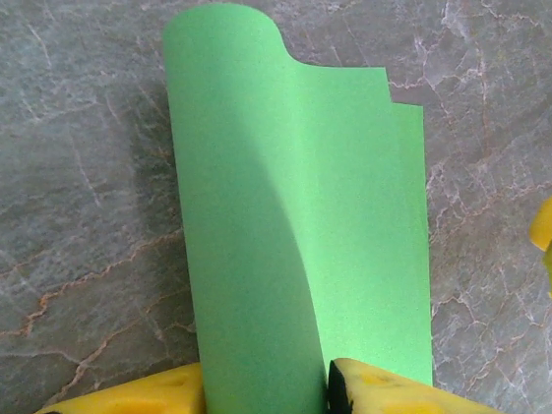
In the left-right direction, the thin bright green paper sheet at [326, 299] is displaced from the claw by 1.6 centimetres to the right.
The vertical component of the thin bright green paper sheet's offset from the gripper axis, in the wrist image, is 1.1 centimetres up.
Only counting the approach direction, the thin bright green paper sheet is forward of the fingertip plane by 1.9 centimetres.
